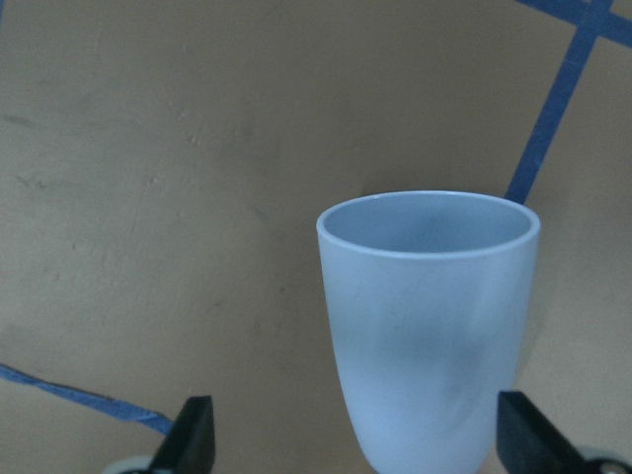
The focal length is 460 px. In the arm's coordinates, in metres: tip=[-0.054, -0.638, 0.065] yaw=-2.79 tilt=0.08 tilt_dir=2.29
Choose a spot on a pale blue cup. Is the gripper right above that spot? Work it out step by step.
Pale blue cup: pixel (429, 269)
Spot straight below the gripper: (349, 385)
Offset right in the picture ≈ 0.024 m
Offset up in the picture ≈ 0.051 m
Picture right, in the arm's axes = (cos(yaw), sin(yaw)) = (cos(-2.79), sin(-2.79)) = (-0.939, -0.344)
Picture up, in the arm's axes = (-sin(yaw), cos(yaw)) = (0.344, -0.939)
Move = offset right × picture right + offset up × picture up = 0.024 × (-0.939, -0.344) + 0.051 × (0.344, -0.939) = (-0.005, -0.056) m
Target = tip + move = (-0.054, -0.638) + (-0.005, -0.056) = (-0.059, -0.694) m
Distance to move = √((-0.005)² + (-0.056)²) = 0.056 m
Lined up (within 0.02 m)? 0.056 ≥ 0.02, so no
